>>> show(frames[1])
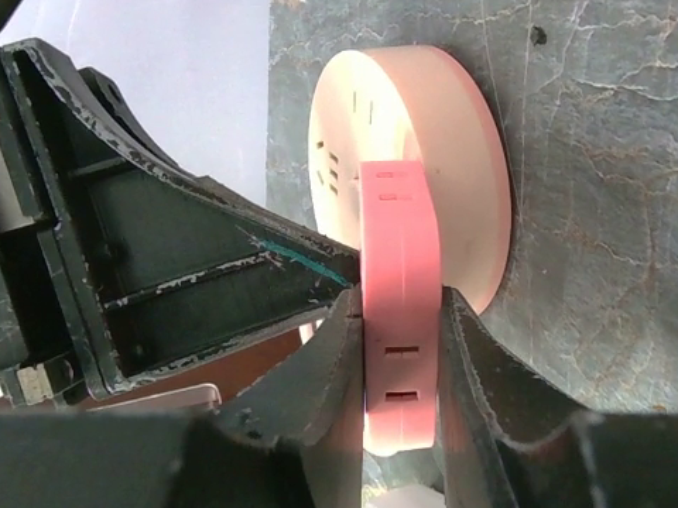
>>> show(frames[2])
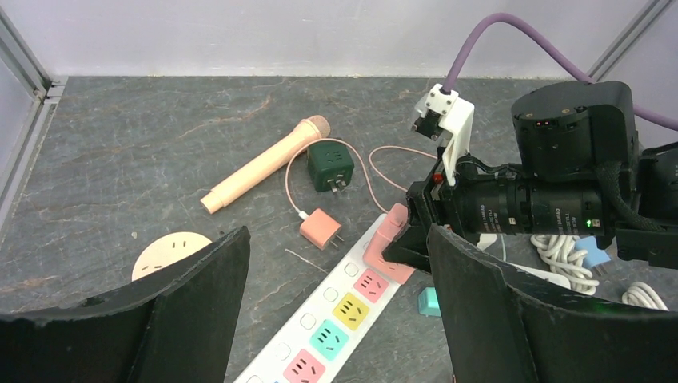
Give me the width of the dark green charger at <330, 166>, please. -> 0.071m.
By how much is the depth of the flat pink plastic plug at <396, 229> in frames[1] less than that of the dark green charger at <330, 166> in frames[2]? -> 0.368m.
